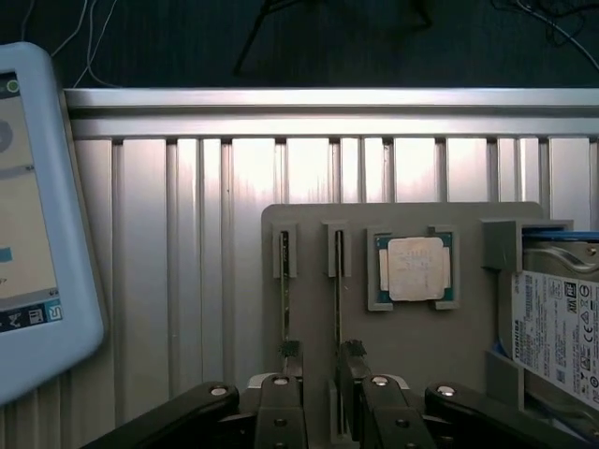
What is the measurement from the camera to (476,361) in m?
0.266

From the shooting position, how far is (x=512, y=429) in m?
0.081

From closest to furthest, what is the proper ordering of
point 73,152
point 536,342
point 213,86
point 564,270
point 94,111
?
point 564,270 → point 536,342 → point 73,152 → point 94,111 → point 213,86

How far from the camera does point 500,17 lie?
3.716 feet

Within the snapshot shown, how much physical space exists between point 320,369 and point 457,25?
1.223 metres

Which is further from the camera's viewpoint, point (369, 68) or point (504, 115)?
point (369, 68)

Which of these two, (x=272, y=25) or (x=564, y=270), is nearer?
(x=564, y=270)

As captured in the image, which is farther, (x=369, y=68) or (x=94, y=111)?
(x=369, y=68)

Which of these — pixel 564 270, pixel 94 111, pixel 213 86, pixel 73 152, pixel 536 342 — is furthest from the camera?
pixel 213 86

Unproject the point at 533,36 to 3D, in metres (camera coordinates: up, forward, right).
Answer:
(0.603, 1.136, 0.731)

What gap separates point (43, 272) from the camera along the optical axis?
233 mm

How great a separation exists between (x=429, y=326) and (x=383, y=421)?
199 millimetres

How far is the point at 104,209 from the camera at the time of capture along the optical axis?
267mm

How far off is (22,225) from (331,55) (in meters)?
1.052

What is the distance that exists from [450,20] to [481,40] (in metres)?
0.115

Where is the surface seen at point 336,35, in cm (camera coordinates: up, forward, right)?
(58.8, 110.9, 11.5)

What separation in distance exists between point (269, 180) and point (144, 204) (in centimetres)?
9.2

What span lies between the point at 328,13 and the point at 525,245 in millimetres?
1106

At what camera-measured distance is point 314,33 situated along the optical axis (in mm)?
1108

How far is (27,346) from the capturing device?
0.230 m

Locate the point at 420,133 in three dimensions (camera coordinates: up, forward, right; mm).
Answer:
(72, 276, 92)

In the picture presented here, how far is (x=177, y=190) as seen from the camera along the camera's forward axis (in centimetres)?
27.1

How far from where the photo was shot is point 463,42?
112.2 centimetres
